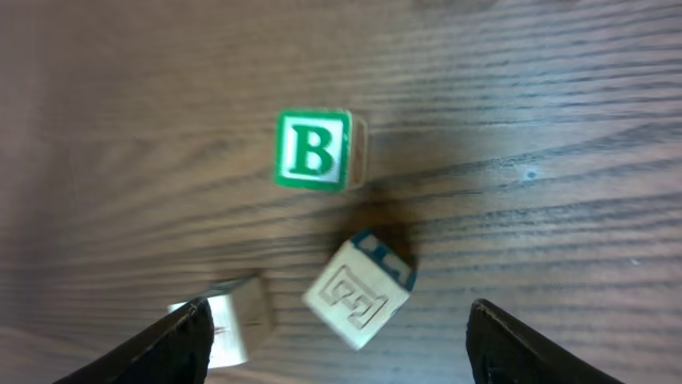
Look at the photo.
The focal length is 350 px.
Euclidean distance the surface at <514, 163> to the surface at <262, 222> = 0.116 m
true distance the surface at <306, 206> to the surface at <83, 323> = 0.171 m
the surface at <83, 323> distance from lens = 0.215 m
